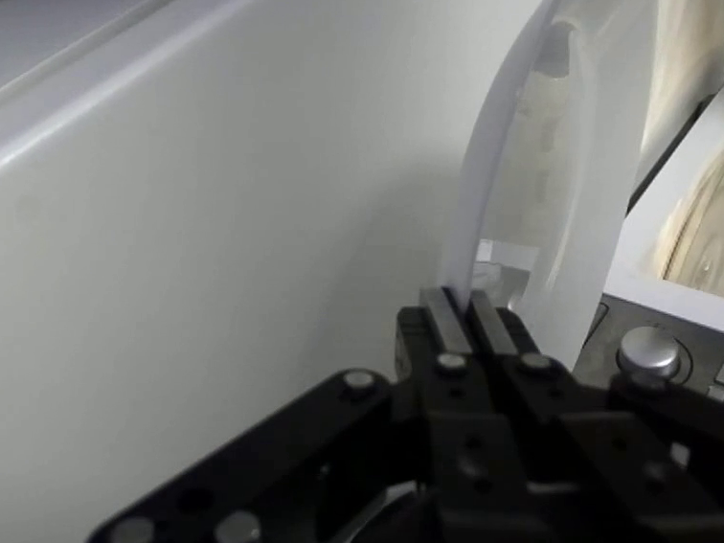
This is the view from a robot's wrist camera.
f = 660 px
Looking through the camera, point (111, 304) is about 8.0 in away.
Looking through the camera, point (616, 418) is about 4.2 in away.
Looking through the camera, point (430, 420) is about 4.1 in away.
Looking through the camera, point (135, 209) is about 7.9 in away.
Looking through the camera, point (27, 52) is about 9.5 in away.
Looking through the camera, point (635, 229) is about 20.1 in away.
